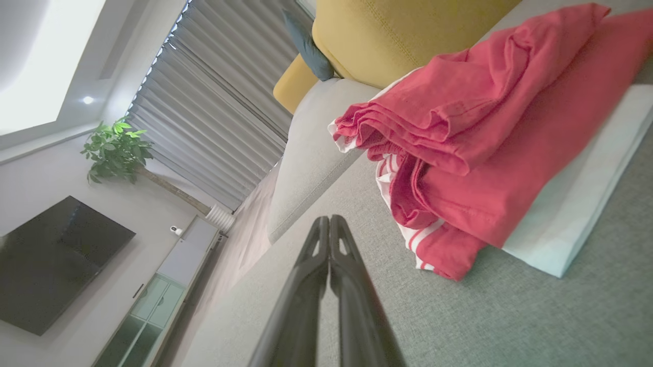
does the point at (100, 317) sit closer to the lens than the point at (208, 117) does
[1] No [2] Yes
2
closer one? the point at (75, 192) / the point at (217, 292)
[1] the point at (75, 192) [2] the point at (217, 292)
2
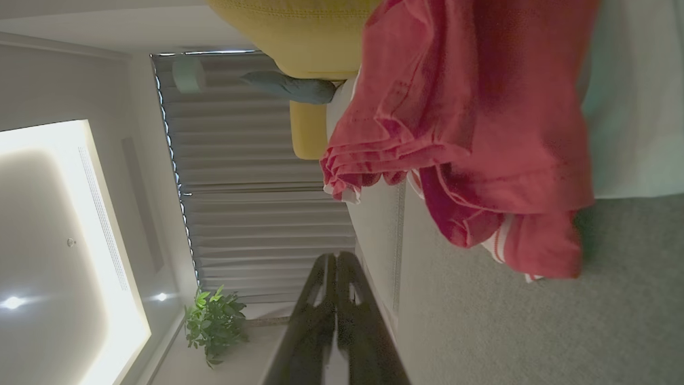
does the point at (77, 256) sit closer to the lens than the point at (435, 94) does
[1] No [2] Yes
1
closer one? the point at (374, 254) / the point at (127, 227)
[1] the point at (374, 254) [2] the point at (127, 227)
1
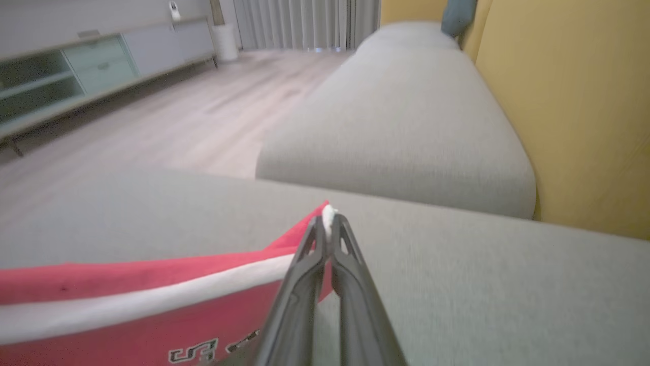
does the point at (396, 316) sit closer to the lens than the point at (174, 248) does
[1] Yes [2] No
1
closer one? the point at (133, 98) / the point at (491, 35)
[1] the point at (133, 98) [2] the point at (491, 35)
2
